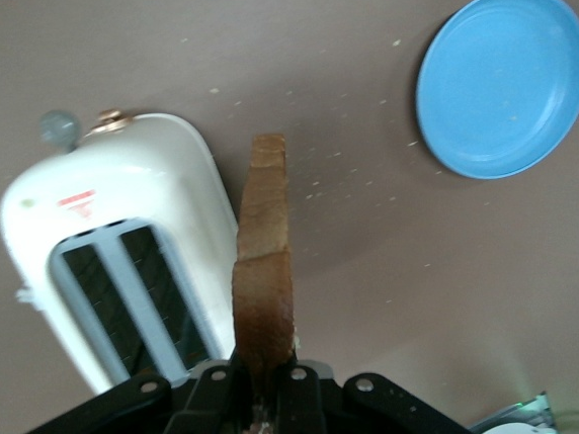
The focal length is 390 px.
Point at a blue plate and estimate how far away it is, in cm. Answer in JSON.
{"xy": [505, 74], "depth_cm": 43.3}
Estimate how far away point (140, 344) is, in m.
0.321
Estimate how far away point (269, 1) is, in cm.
38.3
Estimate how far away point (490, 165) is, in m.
0.455
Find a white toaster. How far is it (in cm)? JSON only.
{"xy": [118, 227], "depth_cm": 26.7}
